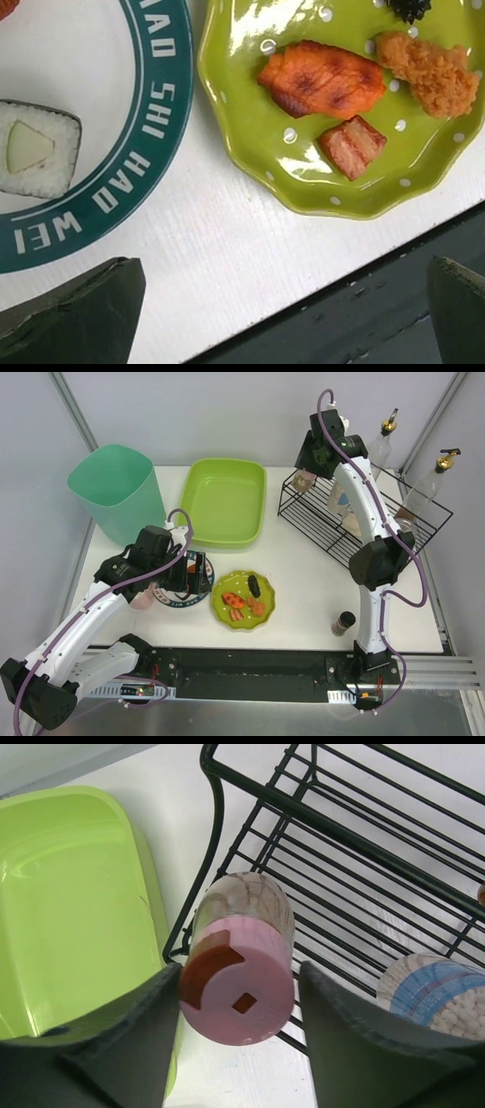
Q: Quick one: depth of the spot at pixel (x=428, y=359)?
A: I'd say 38.9 cm.
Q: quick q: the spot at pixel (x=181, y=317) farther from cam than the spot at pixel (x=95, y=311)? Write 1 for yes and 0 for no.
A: 1
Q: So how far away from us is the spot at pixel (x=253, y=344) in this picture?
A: 33.4 cm, roughly.
